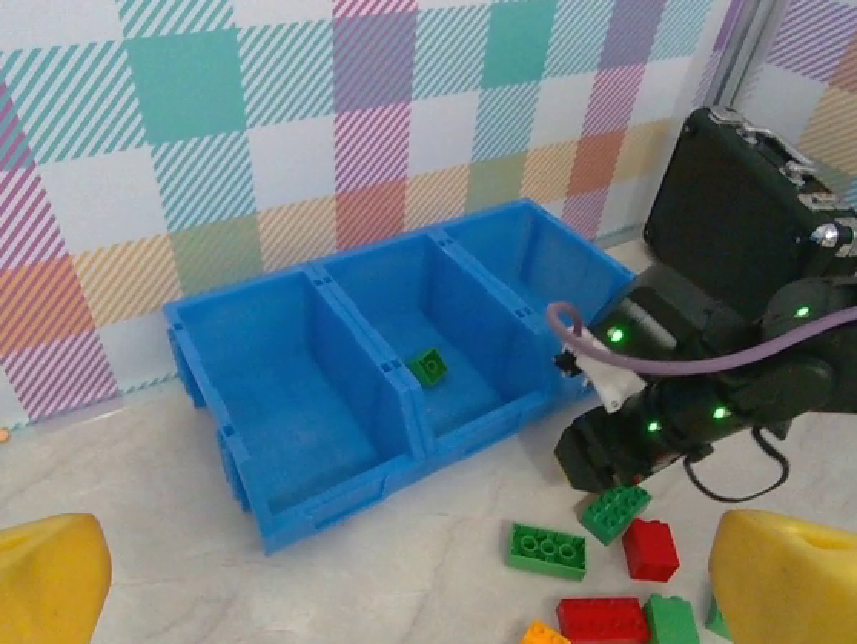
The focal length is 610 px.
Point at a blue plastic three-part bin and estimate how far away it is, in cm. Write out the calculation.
Pixel: (297, 354)
Endpoints: (369, 246), (465, 455)
Apparent span = √((465 − 369)² + (455 − 246)²) = 230 px
Actual span ≈ 24.5 cm
Depth = focal length × actual span ÷ apparent span = 610 × 24.5 ÷ 230 = 65.0 cm
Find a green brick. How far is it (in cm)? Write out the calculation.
Pixel: (539, 551)
Endpoints: (511, 544), (586, 559)
Apparent span = √((586 − 511)² + (559 − 544)²) = 76 px
Actual span ≈ 6.4 cm
Depth = focal length × actual span ÷ apparent span = 610 × 6.4 ÷ 76 = 51.4 cm
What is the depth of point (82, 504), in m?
0.54
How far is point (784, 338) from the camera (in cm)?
34.2
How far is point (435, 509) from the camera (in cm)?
55.3
